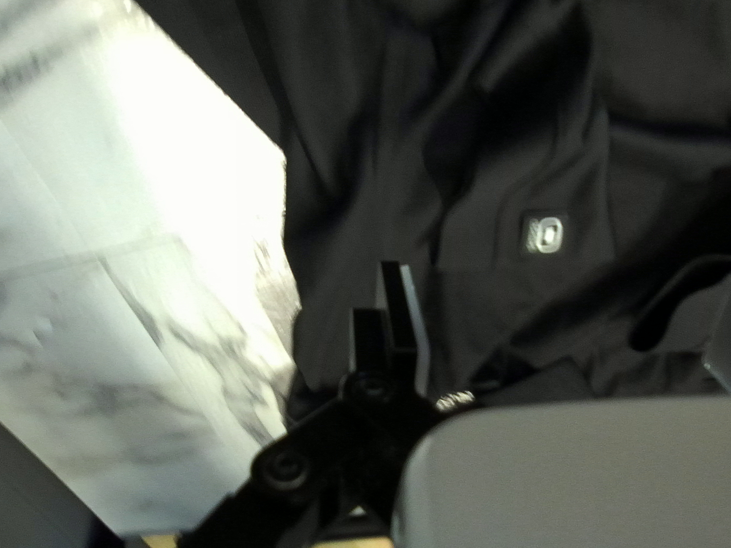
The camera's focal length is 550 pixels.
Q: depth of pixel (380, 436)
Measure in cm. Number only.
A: 9.3
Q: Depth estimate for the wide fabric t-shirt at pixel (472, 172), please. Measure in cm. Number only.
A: 23.7
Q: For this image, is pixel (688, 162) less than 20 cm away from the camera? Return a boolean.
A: False
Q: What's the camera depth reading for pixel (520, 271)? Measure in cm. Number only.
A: 30.2
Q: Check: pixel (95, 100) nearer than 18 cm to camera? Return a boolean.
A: False
